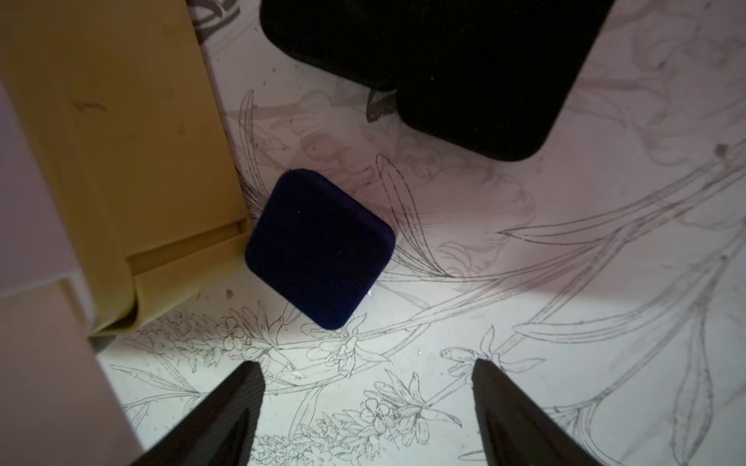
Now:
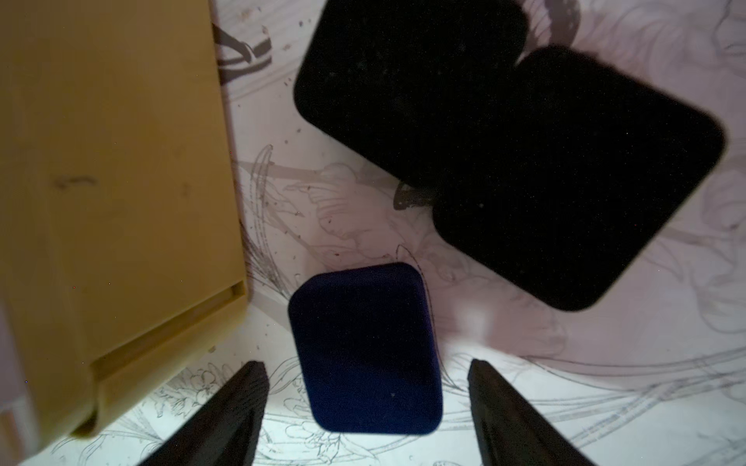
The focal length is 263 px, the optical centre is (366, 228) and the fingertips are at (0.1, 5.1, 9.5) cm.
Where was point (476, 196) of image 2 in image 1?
[427, 73]
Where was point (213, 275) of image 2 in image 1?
[215, 210]
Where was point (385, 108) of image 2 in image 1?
[339, 12]
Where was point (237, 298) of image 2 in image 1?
[243, 233]
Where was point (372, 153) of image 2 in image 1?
[341, 68]
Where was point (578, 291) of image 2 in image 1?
[526, 139]
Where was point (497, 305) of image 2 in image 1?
[470, 190]
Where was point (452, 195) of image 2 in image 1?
[408, 79]
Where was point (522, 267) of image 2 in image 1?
[475, 125]
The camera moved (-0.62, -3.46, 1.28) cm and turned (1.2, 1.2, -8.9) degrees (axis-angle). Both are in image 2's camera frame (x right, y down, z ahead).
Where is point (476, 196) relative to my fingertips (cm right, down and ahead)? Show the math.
Same point in image 1: (427, 73)
Lens distortion: small, but non-square pixels can throw off triangulation
Depth by eye ~ 7.7 cm
Right of the camera = (x - centre x) * depth / focal length = (476 - 366) * 7.7 / 263 = 3.2 cm
Down from the camera = (y - centre y) * depth / focal length = (196 - 228) * 7.7 / 263 = -0.9 cm
From the fingertips = (right, down, depth) - fingertips = (3.2, -0.9, 7.7) - (0.1, 5.1, 9.5) = (3.1, -6.0, -1.8) cm
Between the fingers? no
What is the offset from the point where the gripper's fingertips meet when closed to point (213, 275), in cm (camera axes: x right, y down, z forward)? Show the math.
Same point in image 1: (215, 210)
Lens distortion: small
Corrected for the turn = (215, 210) rotated by (-1.2, -1.2, 8.9) degrees = (212, 192)
Parallax in y = 192 - 275 = -83 px
Pixels from centre = 192 - 228 = -36 px
Depth = (focal length * move down - pixels from centre * move ahead) / parallax = (263 * (-3.46) - (-36) * 1.28) / (-83) = (-909.98 - (-46.08)) / (-83) = -863.9 / (-83) = 10.4 cm
Right of the camera = (x - centre x) * depth / focal length = (213 - 366) * 10.4 / 263 = -6.1 cm
Down from the camera = (y - centre y) * depth / focal length = (275 - 228) * 10.4 / 263 = 1.9 cm
From the fingertips = (right, down, depth) - fingertips = (-6.1, 1.9, 10.4) - (0.1, 5.1, 9.5) = (-6.2, -3.2, 0.9) cm
Between the fingers? no
